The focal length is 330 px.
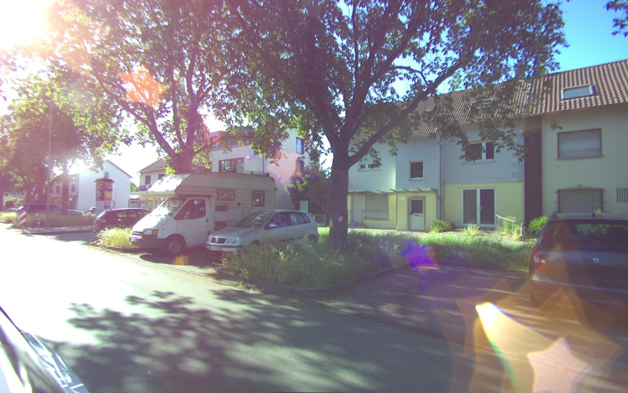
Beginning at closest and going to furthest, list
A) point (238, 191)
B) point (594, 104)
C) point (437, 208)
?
point (238, 191) < point (594, 104) < point (437, 208)

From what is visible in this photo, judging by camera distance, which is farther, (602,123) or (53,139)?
(53,139)

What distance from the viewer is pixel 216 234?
30.2 feet

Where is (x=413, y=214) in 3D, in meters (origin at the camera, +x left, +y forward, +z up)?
(-6.88, 21.49, -1.23)

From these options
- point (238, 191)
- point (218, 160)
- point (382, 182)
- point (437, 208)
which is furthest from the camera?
point (218, 160)

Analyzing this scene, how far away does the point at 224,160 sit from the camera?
3441 cm

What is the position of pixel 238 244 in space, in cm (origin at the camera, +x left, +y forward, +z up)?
(187, 865, -126)

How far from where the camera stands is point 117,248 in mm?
11444

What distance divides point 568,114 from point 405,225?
10.4 m

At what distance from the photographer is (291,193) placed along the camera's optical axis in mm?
28063

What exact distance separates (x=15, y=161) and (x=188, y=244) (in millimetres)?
24538

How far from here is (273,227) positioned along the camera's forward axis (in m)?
9.48

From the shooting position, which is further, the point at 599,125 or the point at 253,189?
the point at 599,125

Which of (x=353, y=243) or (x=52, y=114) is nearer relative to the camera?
(x=353, y=243)

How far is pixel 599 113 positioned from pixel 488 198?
838cm

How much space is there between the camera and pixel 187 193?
1047cm

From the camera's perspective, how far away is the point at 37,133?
989 inches

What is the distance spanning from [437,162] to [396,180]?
2873mm

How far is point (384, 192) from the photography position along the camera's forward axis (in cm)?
2279

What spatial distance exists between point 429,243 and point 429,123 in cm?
435

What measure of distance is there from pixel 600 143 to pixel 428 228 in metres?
9.41

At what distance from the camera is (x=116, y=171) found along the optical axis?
215 ft

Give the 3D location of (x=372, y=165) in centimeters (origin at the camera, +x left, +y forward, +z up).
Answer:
(-173, 898, 79)
